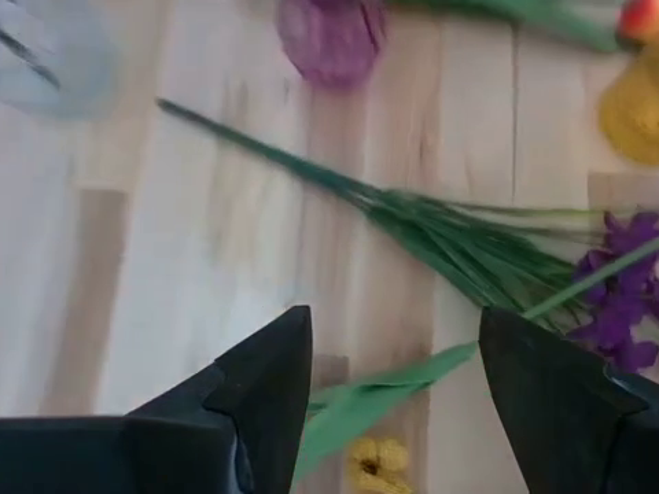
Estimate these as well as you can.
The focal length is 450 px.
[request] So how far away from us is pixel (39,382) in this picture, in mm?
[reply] Somewhere near 246 millimetres.
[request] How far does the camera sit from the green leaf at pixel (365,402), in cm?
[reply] Somewhere near 22.0 centimetres.
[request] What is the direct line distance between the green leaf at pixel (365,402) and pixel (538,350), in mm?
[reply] Close to 157 millimetres.
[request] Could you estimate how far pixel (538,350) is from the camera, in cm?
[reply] I'd estimate 7.7 centimetres.
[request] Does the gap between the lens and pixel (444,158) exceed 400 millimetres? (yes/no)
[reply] no
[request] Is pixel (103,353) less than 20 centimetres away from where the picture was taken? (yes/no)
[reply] no
